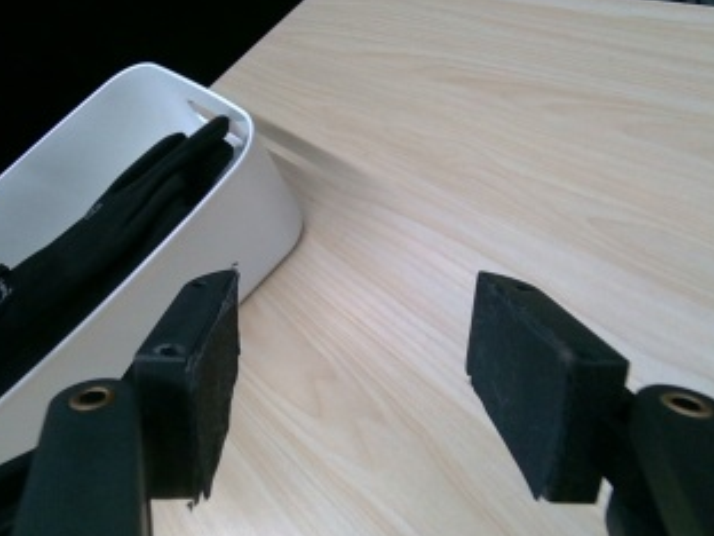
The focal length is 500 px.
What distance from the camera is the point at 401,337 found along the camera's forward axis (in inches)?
11.57

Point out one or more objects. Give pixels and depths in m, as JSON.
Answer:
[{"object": "bin", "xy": [246, 211], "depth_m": 0.293}, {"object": "gloves", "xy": [106, 237], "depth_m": 0.261}]

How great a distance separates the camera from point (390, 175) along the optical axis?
0.36 metres

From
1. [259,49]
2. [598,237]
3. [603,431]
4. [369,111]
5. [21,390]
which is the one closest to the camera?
[603,431]

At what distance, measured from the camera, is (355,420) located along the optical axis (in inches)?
10.85

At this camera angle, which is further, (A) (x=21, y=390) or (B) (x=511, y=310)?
(A) (x=21, y=390)

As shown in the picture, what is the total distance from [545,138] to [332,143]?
0.515 ft

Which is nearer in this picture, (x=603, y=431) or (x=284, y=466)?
(x=603, y=431)

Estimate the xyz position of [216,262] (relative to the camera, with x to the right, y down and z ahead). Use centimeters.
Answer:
(-8.5, -0.3, 29.5)

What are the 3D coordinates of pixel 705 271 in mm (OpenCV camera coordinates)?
(171, 2, 262)

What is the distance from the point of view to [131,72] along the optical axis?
1.242 ft

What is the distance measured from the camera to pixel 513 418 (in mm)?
88

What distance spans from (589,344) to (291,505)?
0.23 m

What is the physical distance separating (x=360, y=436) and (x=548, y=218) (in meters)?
0.17

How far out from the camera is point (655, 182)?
0.30m

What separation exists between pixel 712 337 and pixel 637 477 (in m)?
0.22

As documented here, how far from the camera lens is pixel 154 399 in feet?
0.22

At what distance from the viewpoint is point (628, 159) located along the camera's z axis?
0.31m
